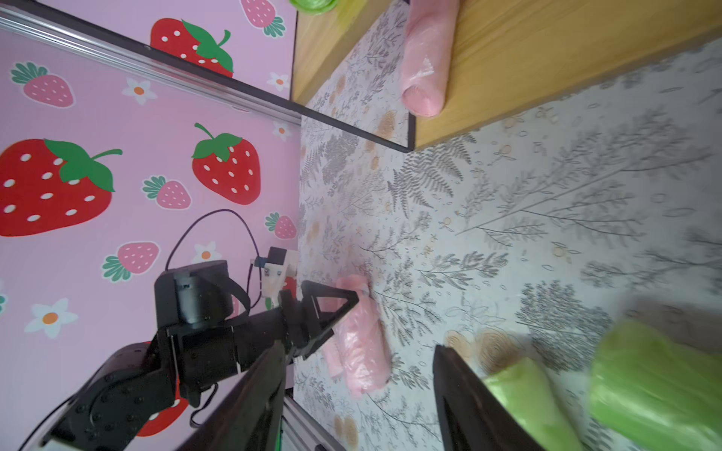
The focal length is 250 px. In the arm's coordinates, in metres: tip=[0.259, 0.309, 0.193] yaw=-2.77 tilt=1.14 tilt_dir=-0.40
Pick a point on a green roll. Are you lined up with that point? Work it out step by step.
Green roll: pixel (655, 390)
Spot straight below the gripper: (564, 325)
Offset right in the image ≈ 0.048 m
Offset up in the image ≈ -0.019 m
Image right, in the arm's axes = (cos(yaw), sin(yaw)) = (cos(-2.77), sin(-2.77)) = (-0.932, -0.363)
Image up, in the arm's axes = (-sin(yaw), cos(yaw)) = (0.363, -0.932)
Move = offset right × image right + offset up × image up = 0.048 × (-0.932, -0.363) + (-0.019) × (0.363, -0.932) = (-0.052, 0.000) m
New position = tip + move = (0.259, 0.309) + (-0.052, 0.000) = (0.207, 0.309) m
Length of the move = √((-0.052)² + 0.000²) = 0.052 m
Lined up (within 0.02 m)? 0.052 ≥ 0.02, so no
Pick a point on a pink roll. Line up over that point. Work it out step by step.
Pink roll: pixel (432, 49)
Spot straight below the gripper: (564, 325)
Offset right in the image ≈ -0.054 m
Offset up in the image ≈ 0.245 m
Image right, in the arm's axes = (cos(yaw), sin(yaw)) = (cos(-2.77), sin(-2.77)) = (-0.932, -0.363)
Image up, in the arm's axes = (-sin(yaw), cos(yaw)) = (0.363, -0.932)
Move = offset right × image right + offset up × image up = -0.054 × (-0.932, -0.363) + 0.245 × (0.363, -0.932) = (0.139, -0.209) m
New position = tip + move = (0.259, 0.309) + (0.139, -0.209) = (0.398, 0.100) m
Length of the move = √(0.139² + (-0.209)²) = 0.251 m
Lined up already (within 0.02 m)? 0.251 ≥ 0.02, so no
